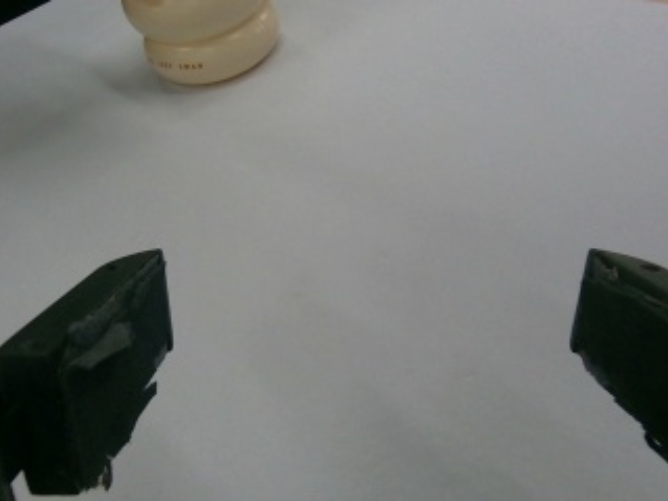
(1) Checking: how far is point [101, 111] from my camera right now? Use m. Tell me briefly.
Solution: About 0.331 m.
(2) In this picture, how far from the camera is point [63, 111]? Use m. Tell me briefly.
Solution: Its depth is about 0.340 m.
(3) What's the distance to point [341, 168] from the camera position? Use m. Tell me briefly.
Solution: Approximately 0.248 m.
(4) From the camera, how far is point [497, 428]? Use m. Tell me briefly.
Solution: Maybe 0.153 m.
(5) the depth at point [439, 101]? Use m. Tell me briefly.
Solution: Roughly 0.271 m.
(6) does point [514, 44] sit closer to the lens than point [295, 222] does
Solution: no
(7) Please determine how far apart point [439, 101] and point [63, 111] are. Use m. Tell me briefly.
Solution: Straight line: 0.278 m.
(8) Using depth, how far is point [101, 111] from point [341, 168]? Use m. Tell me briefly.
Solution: Straight line: 0.203 m.
